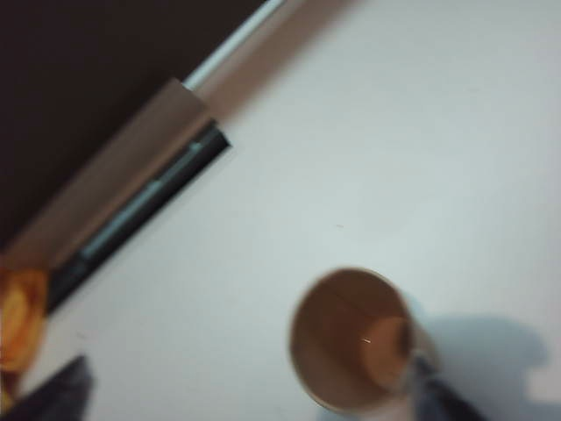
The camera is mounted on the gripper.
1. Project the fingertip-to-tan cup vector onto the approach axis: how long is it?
5.6 in.
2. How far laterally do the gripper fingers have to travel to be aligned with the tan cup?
Right by 2.2 in.
